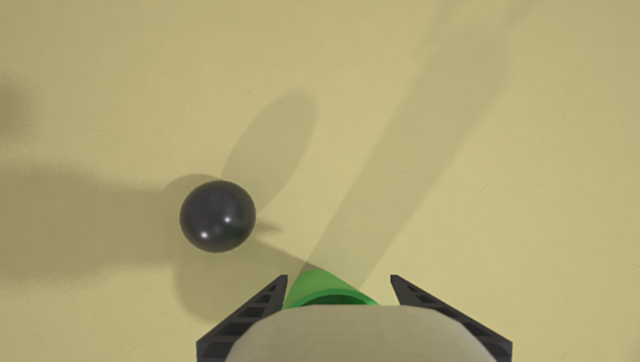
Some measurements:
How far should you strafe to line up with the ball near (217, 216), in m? Left: 0.082m.
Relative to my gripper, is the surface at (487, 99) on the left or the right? Right.
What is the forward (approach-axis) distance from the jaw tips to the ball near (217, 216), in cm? 4.0cm.
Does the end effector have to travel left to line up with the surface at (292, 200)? Yes.
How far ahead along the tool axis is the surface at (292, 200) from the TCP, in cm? 10.3cm.
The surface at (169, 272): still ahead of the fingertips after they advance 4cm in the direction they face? Yes.
